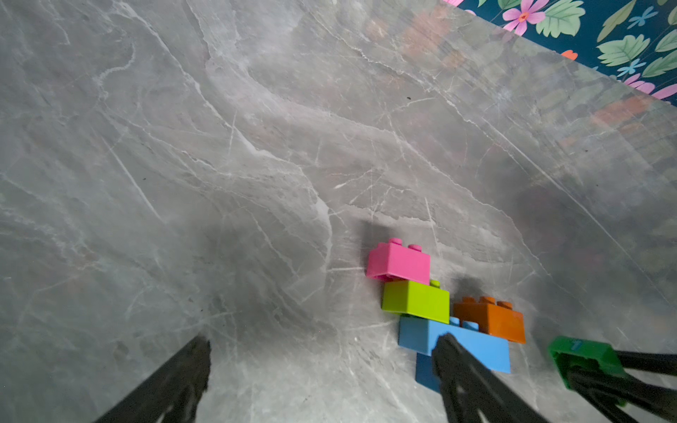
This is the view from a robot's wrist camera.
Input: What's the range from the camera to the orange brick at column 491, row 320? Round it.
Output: 0.16m
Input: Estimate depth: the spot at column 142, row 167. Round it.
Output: 0.16m
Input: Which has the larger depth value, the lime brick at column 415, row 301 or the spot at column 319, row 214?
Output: the spot at column 319, row 214
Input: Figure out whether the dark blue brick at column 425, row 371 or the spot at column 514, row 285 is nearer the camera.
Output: the dark blue brick at column 425, row 371
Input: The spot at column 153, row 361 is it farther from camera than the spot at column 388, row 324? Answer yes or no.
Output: no
